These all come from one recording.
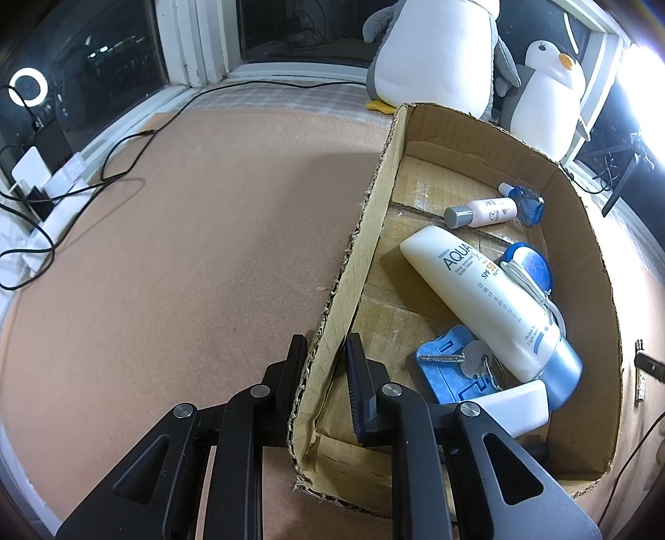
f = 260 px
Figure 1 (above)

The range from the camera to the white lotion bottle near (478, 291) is 4.8 in.
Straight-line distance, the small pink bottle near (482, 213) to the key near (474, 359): 4.1 in.
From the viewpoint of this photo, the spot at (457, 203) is 7.3 in away.
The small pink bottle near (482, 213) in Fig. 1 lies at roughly 6.1 in from the camera.
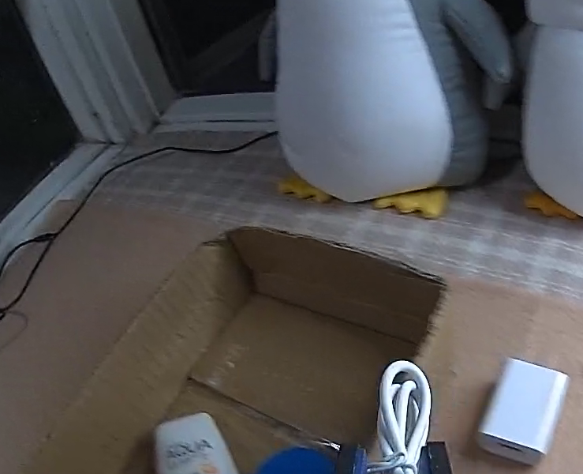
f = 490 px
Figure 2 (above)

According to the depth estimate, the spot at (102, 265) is 18.2 in from the camera.
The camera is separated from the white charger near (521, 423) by 8.0 in.
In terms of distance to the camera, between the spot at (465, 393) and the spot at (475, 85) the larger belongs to the spot at (475, 85).
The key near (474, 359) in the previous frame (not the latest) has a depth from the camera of 4.5 in.
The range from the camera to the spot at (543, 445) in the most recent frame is 7.6 in.
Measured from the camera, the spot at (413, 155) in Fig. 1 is 8.6 in away.
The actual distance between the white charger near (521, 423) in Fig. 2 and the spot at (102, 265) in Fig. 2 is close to 15.8 in.
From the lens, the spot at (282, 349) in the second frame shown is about 12.0 in away.
